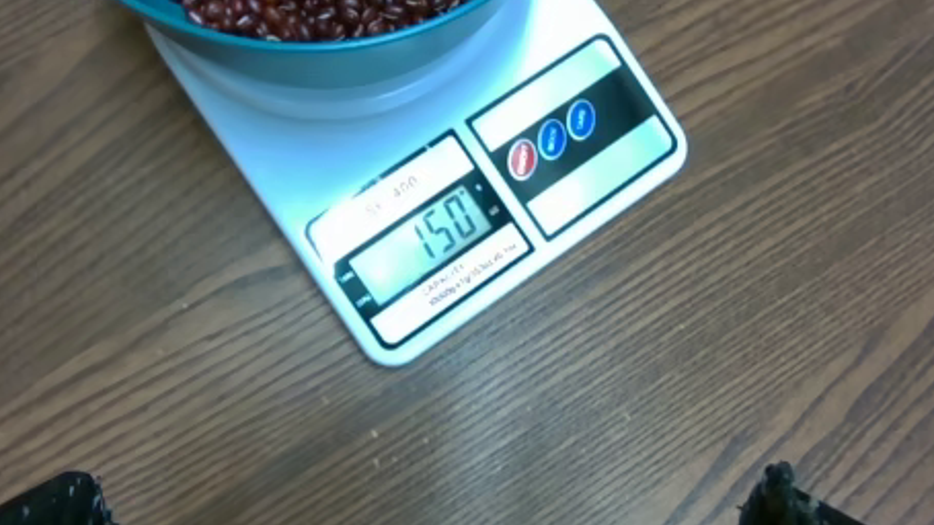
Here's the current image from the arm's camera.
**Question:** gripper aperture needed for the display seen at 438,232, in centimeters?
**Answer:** 2.0 cm

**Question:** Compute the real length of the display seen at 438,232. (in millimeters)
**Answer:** 51 mm

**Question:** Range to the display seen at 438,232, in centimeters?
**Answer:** 24.8 cm

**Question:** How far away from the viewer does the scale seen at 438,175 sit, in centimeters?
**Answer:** 24.9 cm

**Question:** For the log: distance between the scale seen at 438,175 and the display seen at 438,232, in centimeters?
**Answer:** 2.1 cm

